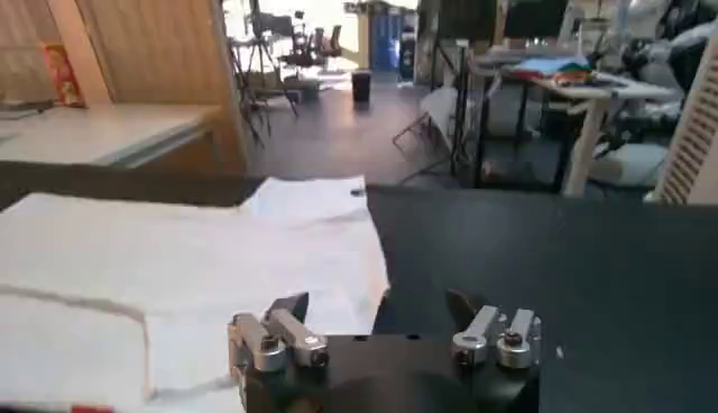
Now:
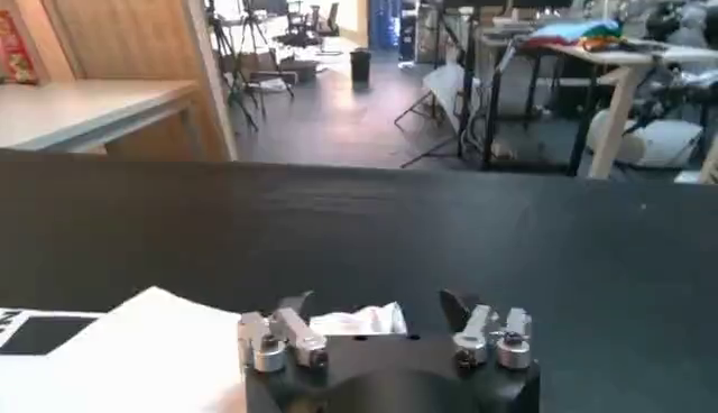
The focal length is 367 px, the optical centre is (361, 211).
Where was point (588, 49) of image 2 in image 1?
[559, 84]
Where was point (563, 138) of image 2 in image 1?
[549, 159]
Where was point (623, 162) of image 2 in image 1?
[602, 181]
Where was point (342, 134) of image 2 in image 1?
[343, 151]
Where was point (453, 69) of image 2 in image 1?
[448, 92]
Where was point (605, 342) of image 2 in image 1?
[505, 290]
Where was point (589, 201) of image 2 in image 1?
[521, 210]
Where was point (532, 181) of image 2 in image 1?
[485, 196]
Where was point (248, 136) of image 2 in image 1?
[255, 152]
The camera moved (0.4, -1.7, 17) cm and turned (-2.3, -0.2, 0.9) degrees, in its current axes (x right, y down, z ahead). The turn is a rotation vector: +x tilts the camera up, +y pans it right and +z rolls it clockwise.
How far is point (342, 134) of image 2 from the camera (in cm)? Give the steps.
In image 1: (343, 151)
Lens distortion: small
Corrected for the turn = (343, 151) rotated by (2.3, 0.2, -0.9) degrees = (343, 136)
Disparity in y = 136 - 134 = 2 px, too small to triangulate
Depth ≈ 317.3 cm
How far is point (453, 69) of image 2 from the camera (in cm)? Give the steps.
In image 1: (448, 92)
Lens distortion: small
Corrected for the turn = (448, 92) rotated by (2.3, 0.2, -0.9) degrees = (449, 74)
Disparity in y = 74 - 69 = 5 px, too small to triangulate
Depth ≈ 325.5 cm
